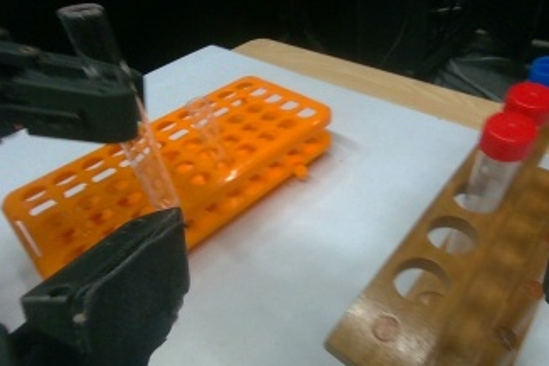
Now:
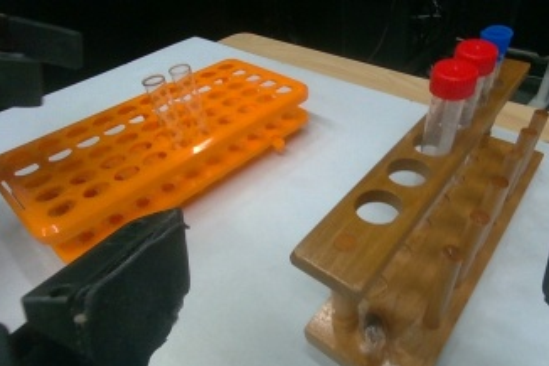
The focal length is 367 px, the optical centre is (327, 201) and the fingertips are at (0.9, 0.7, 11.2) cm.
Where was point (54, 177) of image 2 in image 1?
[70, 216]
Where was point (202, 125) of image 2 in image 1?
[222, 155]
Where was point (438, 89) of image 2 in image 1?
[490, 149]
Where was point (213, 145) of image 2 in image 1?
[234, 179]
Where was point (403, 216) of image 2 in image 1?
[450, 294]
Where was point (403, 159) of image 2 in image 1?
[446, 216]
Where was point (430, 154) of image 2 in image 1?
[475, 210]
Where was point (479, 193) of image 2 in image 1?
[520, 233]
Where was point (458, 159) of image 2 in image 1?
[507, 214]
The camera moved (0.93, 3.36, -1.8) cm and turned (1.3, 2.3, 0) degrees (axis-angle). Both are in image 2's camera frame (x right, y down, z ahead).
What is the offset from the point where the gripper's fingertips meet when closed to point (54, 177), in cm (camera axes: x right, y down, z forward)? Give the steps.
In image 1: (70, 216)
Lens distortion: small
Without the rotation = (70, 216) rotated by (-1.3, -2.3, 0) degrees = (47, 225)
Parallax in y = 225 - 177 = 48 px
Pixels from centre = 225 - 201 = 24 px
Depth = (focal length * move down - pixels from centre * move ahead) / parallax = (367 * 3.36 - 24 * (-1.8)) / 48 = (1233.12 - (-43.2)) / 48 = 1276.32 / 48 = 26.6 cm
Right of the camera ~ -20.0 cm
Down from the camera ~ -1.7 cm
From the fingertips = (right, down, depth) - fingertips = (-20.0, -1.7, 26.6) - (0.9, 0.7, 11.2) = (-20.9, -2.4, 15.4) cm
Between the fingers? no
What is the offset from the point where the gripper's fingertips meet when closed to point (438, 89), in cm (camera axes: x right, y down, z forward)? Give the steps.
In image 1: (490, 149)
Lens distortion: small
Without the rotation = (490, 149) rotated by (-1.3, -2.3, 0) degrees = (472, 158)
Parallax in y = 158 - 89 = 69 px
Pixels from centre = 158 - 201 = -43 px
Depth = (focal length * move down - pixels from centre * move ahead) / parallax = (367 * 3.36 - (-43) * (-1.8)) / 69 = (1233.12 - 77.4) / 69 = 1155.72 / 69 = 16.7 cm
Right of the camera = (x - centre x) * depth / focal length = (438 - 327) * 16.7 / 367 = 5.1 cm
Down from the camera = (y - centre y) * depth / focal length = (89 - 201) * 16.7 / 367 = -5.1 cm
From the fingertips = (right, down, depth) - fingertips = (5.1, -5.1, 16.7) - (0.9, 0.7, 11.2) = (4.2, -5.8, 5.5) cm
Between the fingers? no
